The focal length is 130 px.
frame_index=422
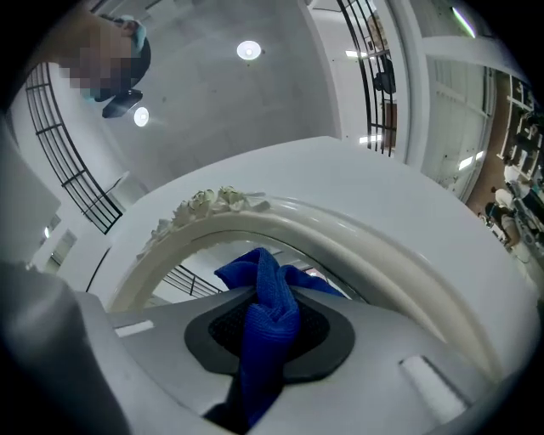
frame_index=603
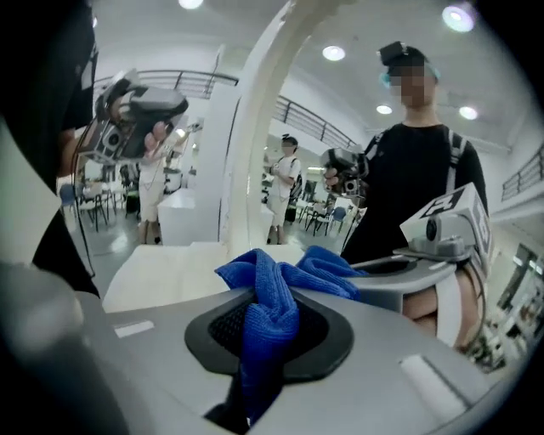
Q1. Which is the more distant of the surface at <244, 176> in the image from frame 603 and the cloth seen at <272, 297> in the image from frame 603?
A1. surface at <244, 176> in the image from frame 603

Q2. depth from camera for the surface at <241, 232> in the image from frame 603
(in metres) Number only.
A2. 0.291

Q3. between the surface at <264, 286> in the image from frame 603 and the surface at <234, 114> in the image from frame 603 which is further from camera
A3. surface at <234, 114> in the image from frame 603

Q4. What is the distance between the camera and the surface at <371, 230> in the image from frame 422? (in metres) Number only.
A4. 0.092

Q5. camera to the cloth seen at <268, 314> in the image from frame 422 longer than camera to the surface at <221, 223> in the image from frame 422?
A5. no

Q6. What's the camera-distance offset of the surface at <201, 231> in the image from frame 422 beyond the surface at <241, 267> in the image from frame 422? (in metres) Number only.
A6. 0.126

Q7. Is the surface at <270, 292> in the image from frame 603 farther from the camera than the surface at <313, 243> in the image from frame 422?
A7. no

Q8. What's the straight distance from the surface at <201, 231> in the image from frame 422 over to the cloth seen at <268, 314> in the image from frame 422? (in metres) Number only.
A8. 0.207

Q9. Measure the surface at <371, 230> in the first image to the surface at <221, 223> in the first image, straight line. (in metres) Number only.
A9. 0.199

